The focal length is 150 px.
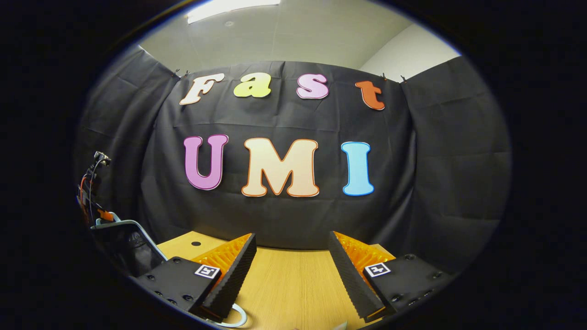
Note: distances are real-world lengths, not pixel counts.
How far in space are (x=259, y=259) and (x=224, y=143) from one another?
2.123 ft

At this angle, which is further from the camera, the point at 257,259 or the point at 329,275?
the point at 257,259

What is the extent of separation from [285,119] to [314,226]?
62.7 cm

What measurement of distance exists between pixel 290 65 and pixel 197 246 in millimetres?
1366

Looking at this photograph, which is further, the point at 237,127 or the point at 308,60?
the point at 308,60

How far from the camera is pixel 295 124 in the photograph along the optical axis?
71.1 cm

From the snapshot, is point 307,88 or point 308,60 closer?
point 307,88

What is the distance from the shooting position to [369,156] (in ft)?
2.316

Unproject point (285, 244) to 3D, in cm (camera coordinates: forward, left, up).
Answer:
(65.2, 4.4, -44.1)

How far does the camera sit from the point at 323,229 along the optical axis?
66.1cm

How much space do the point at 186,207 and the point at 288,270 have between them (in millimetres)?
639

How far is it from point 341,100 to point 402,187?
2.272 feet

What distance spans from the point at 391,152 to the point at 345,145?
0.302 m

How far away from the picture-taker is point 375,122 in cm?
73.0

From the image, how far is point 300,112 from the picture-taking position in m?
0.725

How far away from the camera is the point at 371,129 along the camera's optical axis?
2.381 ft

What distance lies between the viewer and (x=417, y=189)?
0.683 m

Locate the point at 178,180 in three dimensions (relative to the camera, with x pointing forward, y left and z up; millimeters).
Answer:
(625, 645, -75)

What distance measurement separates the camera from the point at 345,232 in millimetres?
663

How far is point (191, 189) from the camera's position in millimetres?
628

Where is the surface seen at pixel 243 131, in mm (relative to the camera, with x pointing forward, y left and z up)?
(680, 253, 211)

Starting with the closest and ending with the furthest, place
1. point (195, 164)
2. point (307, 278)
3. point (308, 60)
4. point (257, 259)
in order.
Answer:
1. point (307, 278)
2. point (257, 259)
3. point (195, 164)
4. point (308, 60)

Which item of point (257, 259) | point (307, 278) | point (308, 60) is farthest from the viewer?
point (308, 60)
